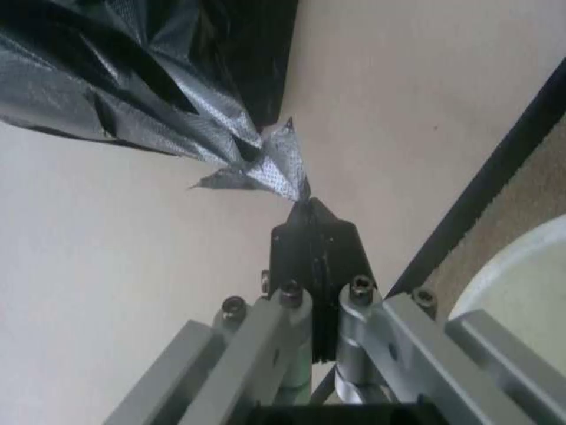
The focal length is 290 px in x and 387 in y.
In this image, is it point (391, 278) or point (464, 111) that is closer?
point (464, 111)

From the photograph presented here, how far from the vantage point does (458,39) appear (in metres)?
0.34

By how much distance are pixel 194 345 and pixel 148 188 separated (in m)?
0.35

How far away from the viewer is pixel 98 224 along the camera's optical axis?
1.337 feet

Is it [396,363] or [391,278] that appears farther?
[391,278]

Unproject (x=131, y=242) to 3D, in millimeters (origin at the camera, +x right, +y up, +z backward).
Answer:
(-232, -34, -433)

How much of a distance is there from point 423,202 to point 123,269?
0.49 metres

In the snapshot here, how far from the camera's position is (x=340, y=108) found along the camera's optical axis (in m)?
0.37

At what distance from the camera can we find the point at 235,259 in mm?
473

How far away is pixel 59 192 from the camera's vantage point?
373 millimetres

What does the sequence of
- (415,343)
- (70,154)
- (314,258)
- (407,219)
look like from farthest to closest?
(407,219)
(70,154)
(314,258)
(415,343)

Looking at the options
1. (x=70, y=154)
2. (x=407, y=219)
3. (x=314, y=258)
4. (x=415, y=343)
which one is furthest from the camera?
(x=407, y=219)

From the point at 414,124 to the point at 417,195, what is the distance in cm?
10.3

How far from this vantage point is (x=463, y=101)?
1.240 ft

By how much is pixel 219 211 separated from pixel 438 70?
324 mm

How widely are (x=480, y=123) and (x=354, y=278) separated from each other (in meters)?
0.40

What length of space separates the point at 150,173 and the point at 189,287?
0.18 meters

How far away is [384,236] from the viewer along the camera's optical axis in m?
0.50

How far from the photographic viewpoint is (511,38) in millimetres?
338

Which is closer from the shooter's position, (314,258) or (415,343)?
(415,343)

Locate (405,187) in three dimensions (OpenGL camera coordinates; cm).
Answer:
(19.0, 3.0, -44.7)

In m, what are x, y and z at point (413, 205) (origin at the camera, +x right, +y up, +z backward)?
(0.213, 0.009, -0.468)

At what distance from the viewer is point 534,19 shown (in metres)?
0.33
